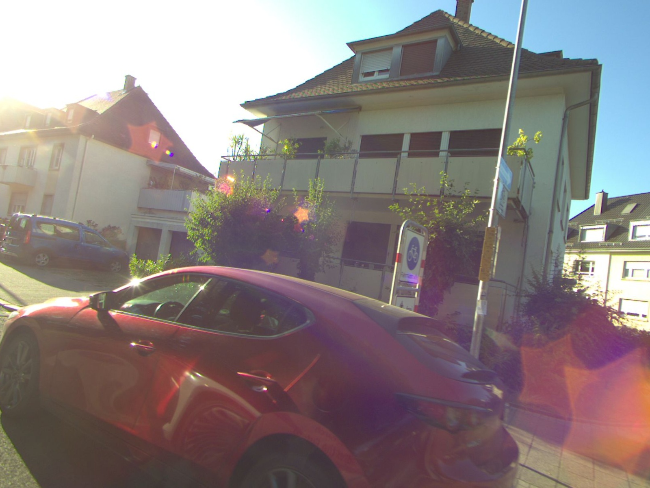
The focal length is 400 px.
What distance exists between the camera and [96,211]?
24949 millimetres

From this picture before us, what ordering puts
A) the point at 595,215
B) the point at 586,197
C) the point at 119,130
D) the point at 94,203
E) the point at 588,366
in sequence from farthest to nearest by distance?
the point at 595,215 → the point at 119,130 → the point at 94,203 → the point at 586,197 → the point at 588,366

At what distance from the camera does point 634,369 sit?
7851 millimetres

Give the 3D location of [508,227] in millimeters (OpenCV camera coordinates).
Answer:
(4770, -419, 10255)

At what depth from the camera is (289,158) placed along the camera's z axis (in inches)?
474

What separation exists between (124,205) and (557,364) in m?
26.4

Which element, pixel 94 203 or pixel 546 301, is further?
pixel 94 203

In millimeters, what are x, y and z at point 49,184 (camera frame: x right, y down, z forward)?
(-16755, -3480, 25100)

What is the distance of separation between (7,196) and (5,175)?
2.76 metres

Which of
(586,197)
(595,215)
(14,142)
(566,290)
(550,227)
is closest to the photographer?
(566,290)

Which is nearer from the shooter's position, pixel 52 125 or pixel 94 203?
pixel 94 203

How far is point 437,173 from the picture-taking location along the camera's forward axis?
931 cm

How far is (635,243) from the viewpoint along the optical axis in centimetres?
3298

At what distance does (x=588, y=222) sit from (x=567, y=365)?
4193 centimetres

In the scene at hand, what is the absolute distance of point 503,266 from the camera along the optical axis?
10186mm

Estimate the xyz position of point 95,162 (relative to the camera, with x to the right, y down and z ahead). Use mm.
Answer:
(-13749, -4669, 24686)

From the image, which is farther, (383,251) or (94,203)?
(94,203)

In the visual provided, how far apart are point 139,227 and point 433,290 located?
16231mm

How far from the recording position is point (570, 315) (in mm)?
6719

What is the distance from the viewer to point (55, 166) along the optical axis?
25627 mm

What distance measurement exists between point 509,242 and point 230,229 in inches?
280

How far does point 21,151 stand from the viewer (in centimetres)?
2817

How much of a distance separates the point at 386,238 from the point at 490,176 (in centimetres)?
415
